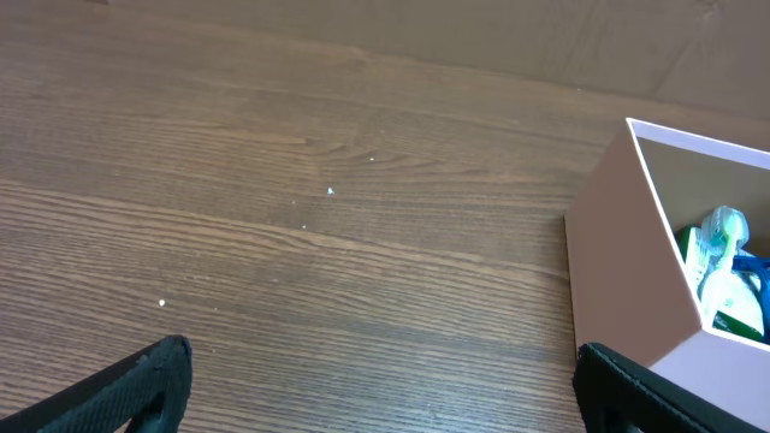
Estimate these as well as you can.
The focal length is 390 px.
> How much more forward travel do the fingers need to be level with the box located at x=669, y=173? Reply in plain English.
21.8 centimeters.
> How far must the arm move sideways so the gripper is aligned with the box? Reply in plain English.
About 22.2 centimeters right, I think.
